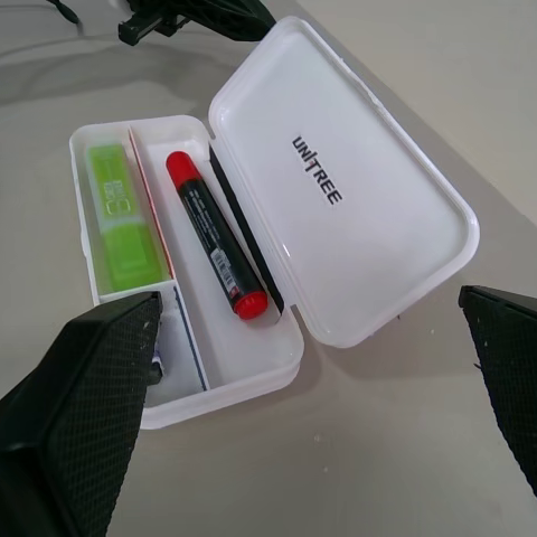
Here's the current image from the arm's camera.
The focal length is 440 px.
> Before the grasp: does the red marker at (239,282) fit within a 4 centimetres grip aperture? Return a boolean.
true
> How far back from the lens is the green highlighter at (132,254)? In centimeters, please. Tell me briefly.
The z-distance from the camera to the green highlighter at (132,254) is 23.4 centimetres.
